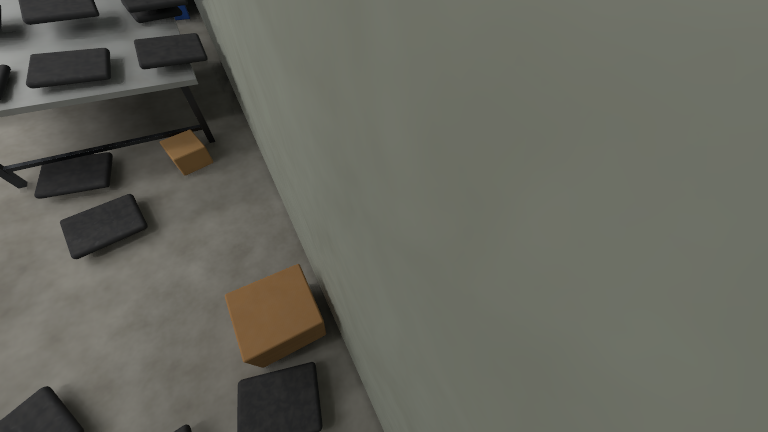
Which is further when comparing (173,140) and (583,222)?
(173,140)

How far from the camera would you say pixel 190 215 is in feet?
8.524

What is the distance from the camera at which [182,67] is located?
2.471 metres

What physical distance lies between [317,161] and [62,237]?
2939mm

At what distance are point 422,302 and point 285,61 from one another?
2.177 ft

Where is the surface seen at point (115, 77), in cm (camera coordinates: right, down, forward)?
(-218.1, -112.5, 229.7)

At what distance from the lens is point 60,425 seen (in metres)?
1.671

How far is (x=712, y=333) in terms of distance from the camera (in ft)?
0.468

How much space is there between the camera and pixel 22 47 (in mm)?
2330

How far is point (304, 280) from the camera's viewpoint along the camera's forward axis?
1.932 m

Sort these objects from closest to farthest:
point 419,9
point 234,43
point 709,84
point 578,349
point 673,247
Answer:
point 709,84 → point 673,247 → point 578,349 → point 419,9 → point 234,43

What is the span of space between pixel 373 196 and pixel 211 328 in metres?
2.273

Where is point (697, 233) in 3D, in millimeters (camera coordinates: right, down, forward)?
(149, 8, 134)

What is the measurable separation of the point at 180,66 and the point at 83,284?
6.353 feet

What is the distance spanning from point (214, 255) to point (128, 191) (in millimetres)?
1102

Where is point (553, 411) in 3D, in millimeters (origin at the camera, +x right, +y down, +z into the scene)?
(164, 190, 274)

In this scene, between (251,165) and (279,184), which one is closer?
(279,184)

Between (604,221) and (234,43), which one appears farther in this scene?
(234,43)

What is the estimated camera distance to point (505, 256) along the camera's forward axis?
0.256 meters

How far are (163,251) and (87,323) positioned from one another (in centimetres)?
65.5

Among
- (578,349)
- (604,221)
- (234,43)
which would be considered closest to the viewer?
(604,221)

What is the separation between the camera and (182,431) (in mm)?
1731

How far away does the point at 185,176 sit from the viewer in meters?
2.805
